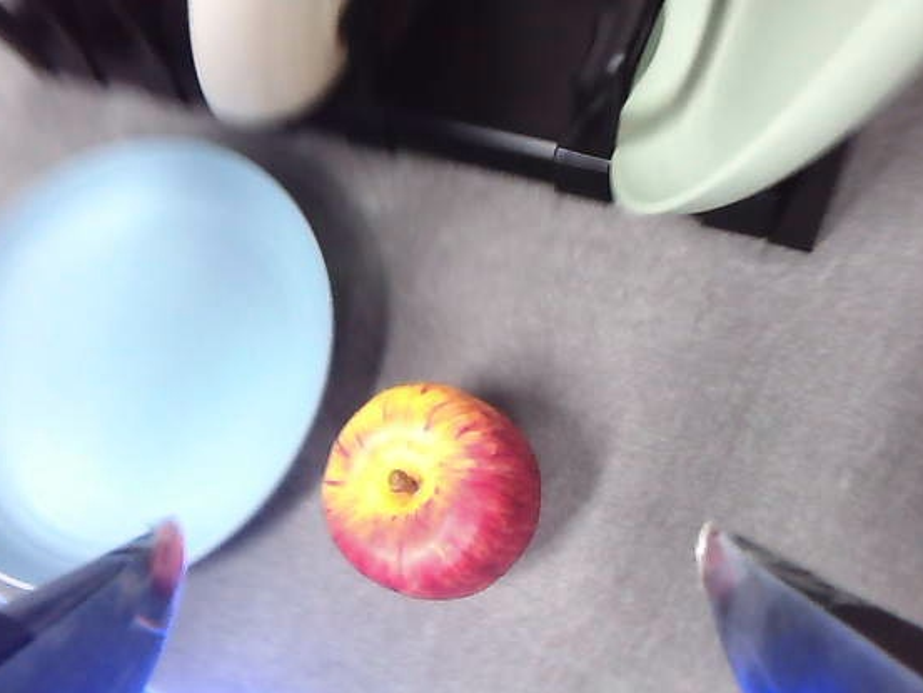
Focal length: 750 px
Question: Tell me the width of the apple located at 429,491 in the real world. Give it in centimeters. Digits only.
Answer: 6.9

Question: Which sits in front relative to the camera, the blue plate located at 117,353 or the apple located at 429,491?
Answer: apple

